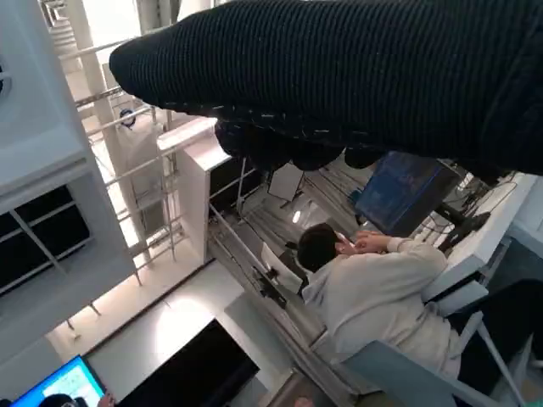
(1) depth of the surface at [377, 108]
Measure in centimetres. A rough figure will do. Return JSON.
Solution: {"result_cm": 6}
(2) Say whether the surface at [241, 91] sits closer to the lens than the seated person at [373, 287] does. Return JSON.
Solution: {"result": true}
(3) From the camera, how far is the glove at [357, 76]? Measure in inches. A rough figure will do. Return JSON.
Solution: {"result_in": 2}
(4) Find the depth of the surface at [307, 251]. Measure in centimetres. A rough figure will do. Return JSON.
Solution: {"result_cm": 134}
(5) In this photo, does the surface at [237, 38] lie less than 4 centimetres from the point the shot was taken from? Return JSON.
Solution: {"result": false}
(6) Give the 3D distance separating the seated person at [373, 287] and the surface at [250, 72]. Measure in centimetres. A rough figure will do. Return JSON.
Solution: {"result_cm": 114}
